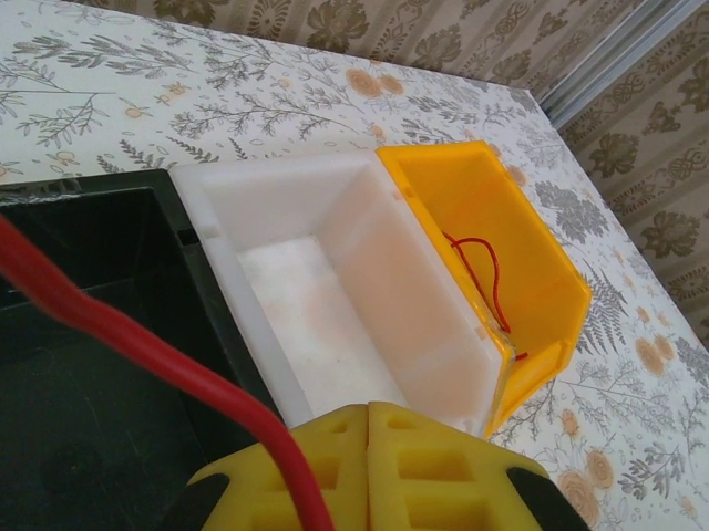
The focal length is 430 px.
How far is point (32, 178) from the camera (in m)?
0.23
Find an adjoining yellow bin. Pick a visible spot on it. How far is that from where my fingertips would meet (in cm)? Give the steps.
Where the fingertips would meet: pixel (366, 423), depth ≈ 9.4 cm
Adjoining yellow bin: pixel (461, 194), depth ≈ 34.3 cm
Forward = object depth − fingertip depth = 34.3 − 9.4 = 24.9 cm
Right of the fingertips ≈ 8.0 cm
Down from the fingertips ≈ -9.2 cm
Straight-line distance = √(forward² + right² + down²) = √(24.9² + 8.0² + (-9.2)²) = 27.7 cm
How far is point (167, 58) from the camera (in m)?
0.32
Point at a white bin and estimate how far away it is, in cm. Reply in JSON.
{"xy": [350, 312], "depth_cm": 28.5}
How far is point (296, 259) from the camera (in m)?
0.28
